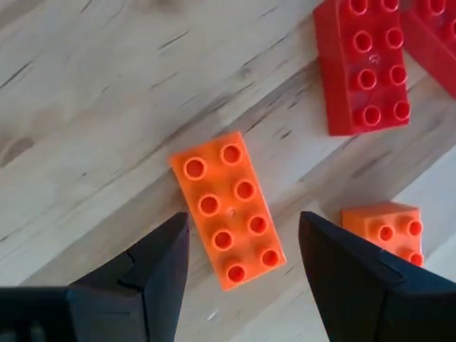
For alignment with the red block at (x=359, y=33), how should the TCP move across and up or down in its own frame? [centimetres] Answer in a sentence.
The sideways and vertical offset from the gripper's axis to the red block at (x=359, y=33) is 5.1 cm to the right and 6.5 cm up.
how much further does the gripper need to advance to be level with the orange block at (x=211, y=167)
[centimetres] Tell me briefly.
2.5 cm or so.
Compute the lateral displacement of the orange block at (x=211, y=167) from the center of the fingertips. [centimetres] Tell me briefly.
For the orange block at (x=211, y=167): 1.3 cm to the left.
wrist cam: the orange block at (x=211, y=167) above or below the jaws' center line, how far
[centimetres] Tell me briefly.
1.2 cm up in the wrist view.
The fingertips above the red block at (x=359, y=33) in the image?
No.
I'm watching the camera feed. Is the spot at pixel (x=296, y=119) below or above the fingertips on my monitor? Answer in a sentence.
In the 2D image, the spot at pixel (x=296, y=119) is above the fingertips.
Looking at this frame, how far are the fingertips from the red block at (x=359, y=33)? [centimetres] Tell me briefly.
About 9.6 cm from the red block at (x=359, y=33).
